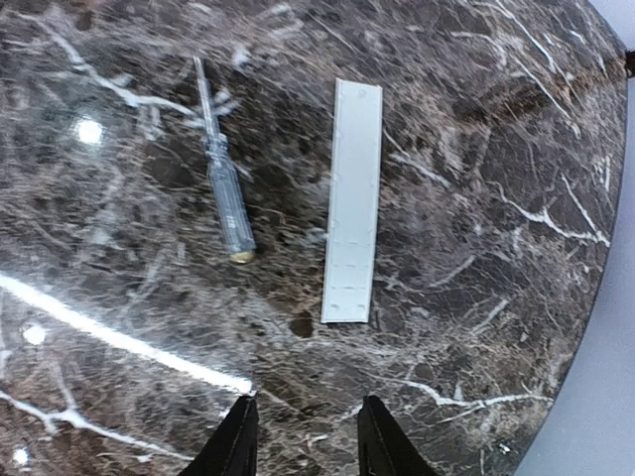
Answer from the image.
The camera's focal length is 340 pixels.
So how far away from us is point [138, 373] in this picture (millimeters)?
185 millimeters

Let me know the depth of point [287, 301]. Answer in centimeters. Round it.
20 centimeters

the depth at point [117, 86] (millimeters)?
171 millimeters

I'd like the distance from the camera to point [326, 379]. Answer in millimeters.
209 millimeters

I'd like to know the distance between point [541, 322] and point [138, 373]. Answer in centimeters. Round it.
32 centimeters

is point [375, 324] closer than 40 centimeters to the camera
Yes

